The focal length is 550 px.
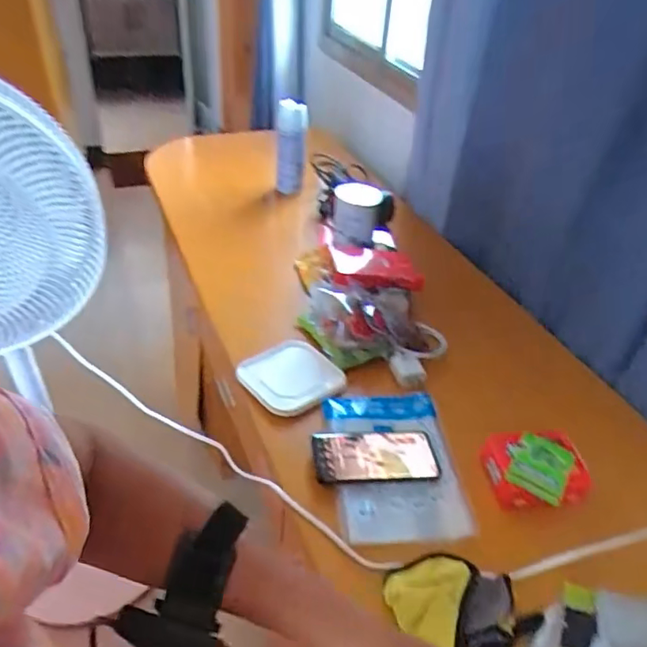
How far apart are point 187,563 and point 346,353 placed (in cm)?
50.1

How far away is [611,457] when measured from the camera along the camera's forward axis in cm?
83.8

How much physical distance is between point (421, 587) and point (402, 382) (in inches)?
13.47

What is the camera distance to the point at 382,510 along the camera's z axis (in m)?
0.645

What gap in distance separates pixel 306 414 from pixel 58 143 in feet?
1.470

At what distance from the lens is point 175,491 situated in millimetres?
351

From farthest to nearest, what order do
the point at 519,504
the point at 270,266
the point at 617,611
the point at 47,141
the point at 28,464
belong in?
the point at 270,266 > the point at 519,504 > the point at 47,141 > the point at 617,611 > the point at 28,464

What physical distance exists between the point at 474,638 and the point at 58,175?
65.4cm

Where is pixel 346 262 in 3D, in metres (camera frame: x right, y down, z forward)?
(0.042, -0.112, 1.012)

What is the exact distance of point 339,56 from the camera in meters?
1.405

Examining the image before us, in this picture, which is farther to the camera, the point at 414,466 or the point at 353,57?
the point at 353,57

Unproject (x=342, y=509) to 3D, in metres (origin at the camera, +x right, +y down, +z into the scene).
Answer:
(0.022, 0.219, 0.643)

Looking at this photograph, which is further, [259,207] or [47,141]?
[259,207]

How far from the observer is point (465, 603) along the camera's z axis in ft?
1.714

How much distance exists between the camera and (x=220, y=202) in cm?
134.6

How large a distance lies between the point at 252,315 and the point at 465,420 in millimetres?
566

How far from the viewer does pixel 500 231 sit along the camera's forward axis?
1539 mm

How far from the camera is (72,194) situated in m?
0.639

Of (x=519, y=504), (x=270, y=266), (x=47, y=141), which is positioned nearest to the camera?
(x=47, y=141)

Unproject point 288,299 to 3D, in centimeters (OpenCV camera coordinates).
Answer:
(-7.7, -5.3, 119.9)

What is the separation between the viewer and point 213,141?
1.346 metres

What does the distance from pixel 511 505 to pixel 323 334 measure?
36.5 centimetres
